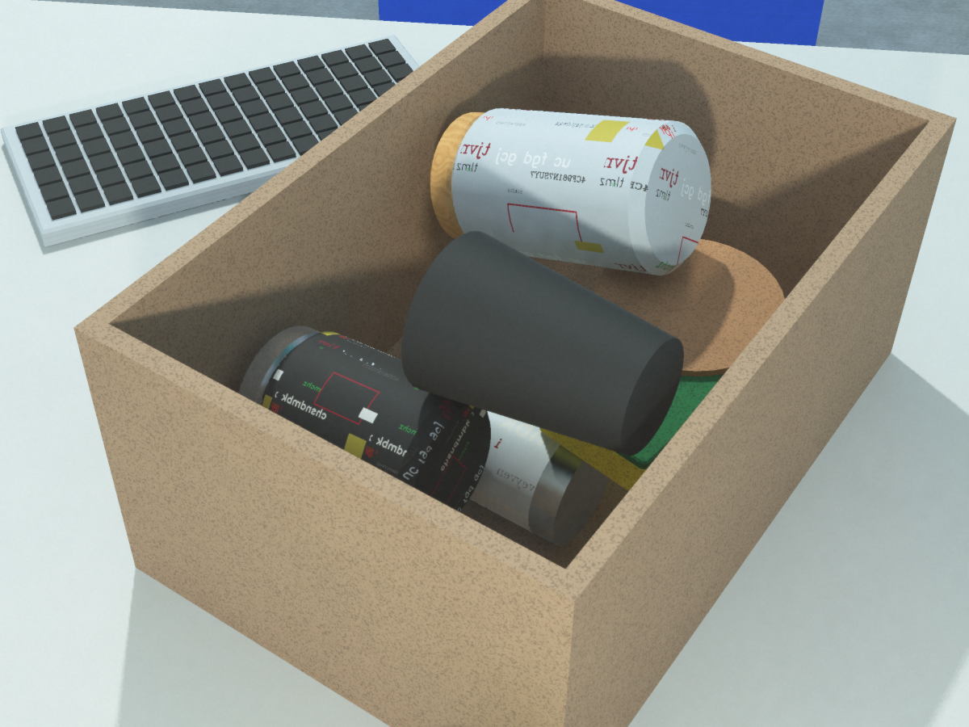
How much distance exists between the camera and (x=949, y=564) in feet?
2.49

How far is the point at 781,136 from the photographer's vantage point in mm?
816

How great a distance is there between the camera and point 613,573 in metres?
0.56

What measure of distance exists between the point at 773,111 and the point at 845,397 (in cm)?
16.5

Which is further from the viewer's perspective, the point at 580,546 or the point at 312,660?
the point at 580,546

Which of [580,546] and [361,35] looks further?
[361,35]

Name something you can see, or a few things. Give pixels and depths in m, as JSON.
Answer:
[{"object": "jar", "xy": [371, 410], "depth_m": 0.686}]

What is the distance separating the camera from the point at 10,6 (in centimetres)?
116.0

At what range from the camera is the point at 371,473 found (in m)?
0.57

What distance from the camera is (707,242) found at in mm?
787

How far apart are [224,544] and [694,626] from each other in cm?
23.7

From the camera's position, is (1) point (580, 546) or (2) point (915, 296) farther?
(2) point (915, 296)

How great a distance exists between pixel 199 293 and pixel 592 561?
250mm

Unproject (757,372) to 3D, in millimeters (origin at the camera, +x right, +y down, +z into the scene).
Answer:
(117, 4, 621)

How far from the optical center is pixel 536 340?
62.3 centimetres

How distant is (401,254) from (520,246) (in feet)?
0.31

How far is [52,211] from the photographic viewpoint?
0.94 m

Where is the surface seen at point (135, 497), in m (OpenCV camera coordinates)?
(-0.170, 0.066, 0.703)
